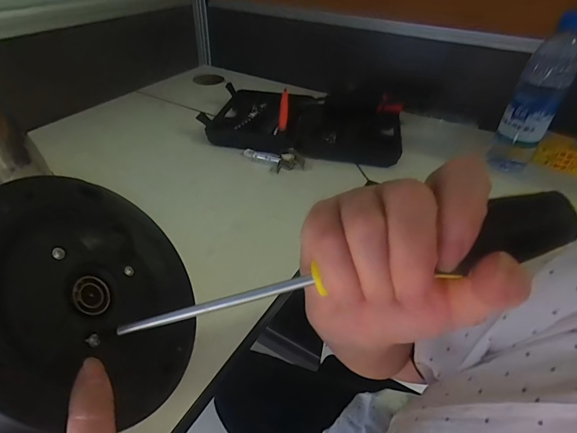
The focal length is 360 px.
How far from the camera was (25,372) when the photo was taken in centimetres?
15.4

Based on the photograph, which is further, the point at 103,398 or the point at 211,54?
the point at 211,54

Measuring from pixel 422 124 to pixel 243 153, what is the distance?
1.194 feet

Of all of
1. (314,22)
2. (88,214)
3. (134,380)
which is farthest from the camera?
(314,22)

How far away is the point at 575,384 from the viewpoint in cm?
19.0

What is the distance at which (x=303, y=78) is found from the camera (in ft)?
2.981

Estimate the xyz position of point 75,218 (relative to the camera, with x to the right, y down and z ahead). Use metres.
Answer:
(-0.133, 0.001, 0.216)

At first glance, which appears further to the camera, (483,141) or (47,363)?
(483,141)

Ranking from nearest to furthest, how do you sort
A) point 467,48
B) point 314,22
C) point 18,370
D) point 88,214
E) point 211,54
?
point 18,370 < point 88,214 < point 467,48 < point 314,22 < point 211,54

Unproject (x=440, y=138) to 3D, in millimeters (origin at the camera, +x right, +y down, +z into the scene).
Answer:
(284, -146, 675)

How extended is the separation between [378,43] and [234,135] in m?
0.319

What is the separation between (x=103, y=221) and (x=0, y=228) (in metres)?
0.065

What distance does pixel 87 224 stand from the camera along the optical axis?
22.2cm

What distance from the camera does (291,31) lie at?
78.4 centimetres

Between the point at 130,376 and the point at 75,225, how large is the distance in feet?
0.316

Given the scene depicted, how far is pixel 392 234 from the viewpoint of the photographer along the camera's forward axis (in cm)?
13.3

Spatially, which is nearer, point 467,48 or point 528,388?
point 528,388

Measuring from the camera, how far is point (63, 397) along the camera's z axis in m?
0.162

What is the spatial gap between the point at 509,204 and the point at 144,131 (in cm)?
66.2

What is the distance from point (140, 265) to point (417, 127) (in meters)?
0.616

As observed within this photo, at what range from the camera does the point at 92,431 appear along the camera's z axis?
0.153 metres

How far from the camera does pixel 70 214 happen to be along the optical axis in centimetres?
21.3

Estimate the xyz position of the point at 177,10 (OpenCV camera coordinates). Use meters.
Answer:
(-0.262, -0.485, 0.828)
